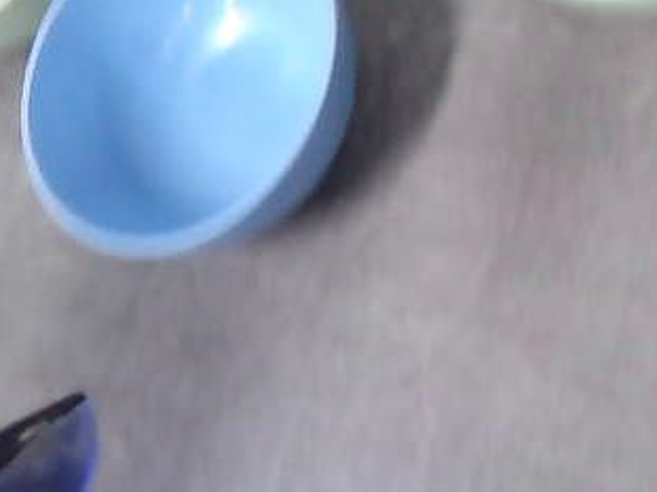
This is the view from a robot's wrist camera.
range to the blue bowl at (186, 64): 418 mm
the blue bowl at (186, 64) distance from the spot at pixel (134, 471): 171 mm
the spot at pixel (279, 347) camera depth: 371 mm
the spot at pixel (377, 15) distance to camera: 387 mm
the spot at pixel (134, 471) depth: 388 mm
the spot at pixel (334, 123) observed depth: 345 mm
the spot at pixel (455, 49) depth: 366 mm
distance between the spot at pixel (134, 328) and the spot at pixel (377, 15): 163 mm
